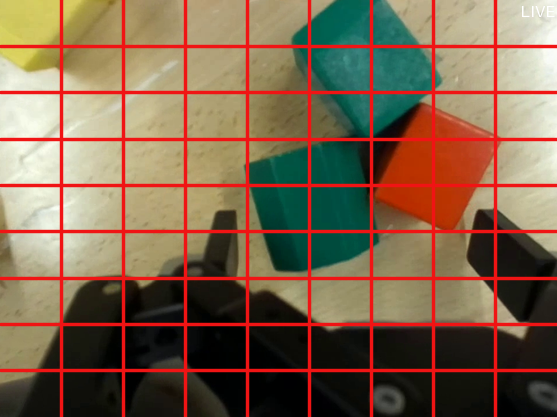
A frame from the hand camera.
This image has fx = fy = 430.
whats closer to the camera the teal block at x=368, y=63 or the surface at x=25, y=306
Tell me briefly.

Closer: the teal block at x=368, y=63

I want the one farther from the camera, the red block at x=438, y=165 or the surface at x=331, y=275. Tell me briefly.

Probably the surface at x=331, y=275.

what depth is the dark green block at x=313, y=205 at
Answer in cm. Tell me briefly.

The depth is 14.8 cm.

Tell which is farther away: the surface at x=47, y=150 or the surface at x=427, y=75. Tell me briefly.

The surface at x=47, y=150, by depth.

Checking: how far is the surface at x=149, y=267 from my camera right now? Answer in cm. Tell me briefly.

About 18.8 cm.

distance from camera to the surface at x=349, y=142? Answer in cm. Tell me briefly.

Close to 15.4 cm.

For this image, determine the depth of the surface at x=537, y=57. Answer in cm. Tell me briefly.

Looks like 16.5 cm.

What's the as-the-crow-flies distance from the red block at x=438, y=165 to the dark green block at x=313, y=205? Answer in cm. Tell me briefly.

Around 4.5 cm.

